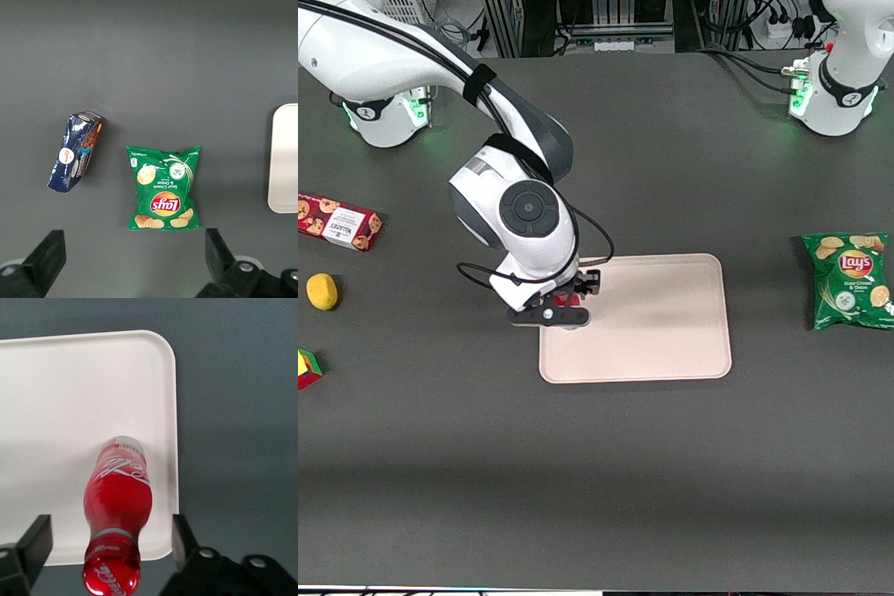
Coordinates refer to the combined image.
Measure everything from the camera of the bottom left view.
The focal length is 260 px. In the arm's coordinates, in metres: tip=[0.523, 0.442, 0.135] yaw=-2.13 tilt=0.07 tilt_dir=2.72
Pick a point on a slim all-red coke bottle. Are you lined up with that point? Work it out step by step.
Slim all-red coke bottle: at (115, 502)
Where the gripper would land: (108, 524)
Offset right in the picture ≈ 0.005 m
Offset up in the picture ≈ 0.009 m
Picture right, in the arm's axes = (cos(yaw), sin(yaw)) = (cos(-2.13), sin(-2.13)) = (-0.531, -0.848)
Picture up, in the arm's axes = (-sin(yaw), cos(yaw)) = (0.848, -0.531)
Move = offset right × picture right + offset up × picture up = 0.005 × (-0.531, -0.848) + 0.009 × (0.848, -0.531) = (0.005, -0.009) m
New position = tip + move = (0.523, 0.442) + (0.005, -0.009) = (0.528, 0.433) m
Length of the move = √(0.005² + (-0.009)²) = 0.010 m
Lined up (within 0.02 m)? 0.010 < 0.02, so yes
